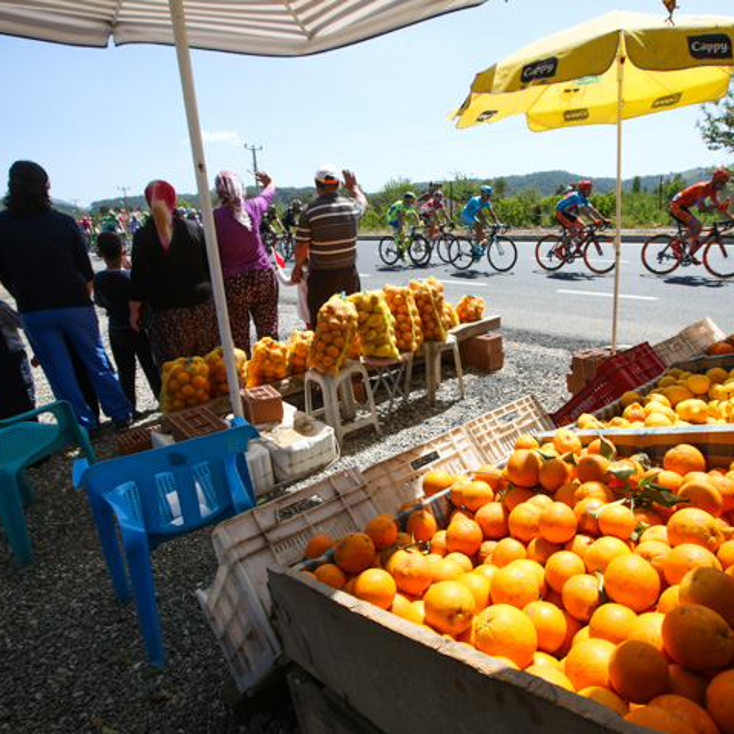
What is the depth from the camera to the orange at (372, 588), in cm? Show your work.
Edges: (355, 579), (396, 594)
Actual size across the line of sight ≈ 12.8 cm
Apparent size = √((396 - 355)² + (594 - 579)²) = 44 px
Focal length ≈ 530 px
Depth = focal length × actual size / apparent size = 530 × 12.8 / 44 = 154.2 cm
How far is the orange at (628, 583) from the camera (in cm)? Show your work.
Edges: (634, 553), (634, 612)
Actual size across the line of sight ≈ 16.0 cm
Apparent size = 612 - 553 = 59 px
Depth = focal length × actual size / apparent size = 530 × 16.0 / 59 = 143.7 cm
